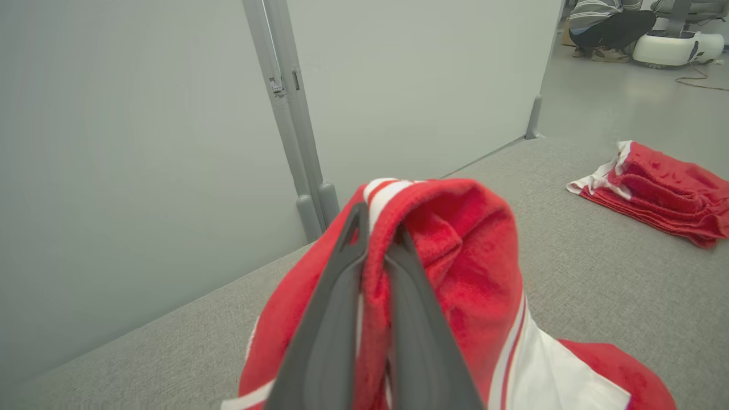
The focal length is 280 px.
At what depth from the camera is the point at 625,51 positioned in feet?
6.739

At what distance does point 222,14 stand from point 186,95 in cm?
13.1

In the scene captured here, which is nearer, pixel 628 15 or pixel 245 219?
pixel 245 219

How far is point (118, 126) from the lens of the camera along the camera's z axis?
379mm

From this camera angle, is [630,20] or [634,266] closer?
[634,266]

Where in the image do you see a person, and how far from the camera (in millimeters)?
(609, 25), 1983 millimeters

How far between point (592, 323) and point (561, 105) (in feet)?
6.160

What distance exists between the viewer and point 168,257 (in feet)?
1.646

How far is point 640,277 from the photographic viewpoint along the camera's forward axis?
0.803ft

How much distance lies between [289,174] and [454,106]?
0.501m

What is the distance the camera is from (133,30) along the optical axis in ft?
1.130

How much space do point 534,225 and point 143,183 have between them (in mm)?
557

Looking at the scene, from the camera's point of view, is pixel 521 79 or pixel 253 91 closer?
pixel 253 91

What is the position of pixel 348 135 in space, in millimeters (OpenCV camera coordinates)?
(-35, -134, 621)

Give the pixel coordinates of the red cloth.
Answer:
(456, 250)

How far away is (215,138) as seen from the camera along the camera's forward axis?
463 mm

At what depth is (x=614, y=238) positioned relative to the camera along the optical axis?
286 millimetres

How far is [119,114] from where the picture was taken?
37.4 centimetres

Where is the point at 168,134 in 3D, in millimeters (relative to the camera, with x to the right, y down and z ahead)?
(-302, -95, 419)
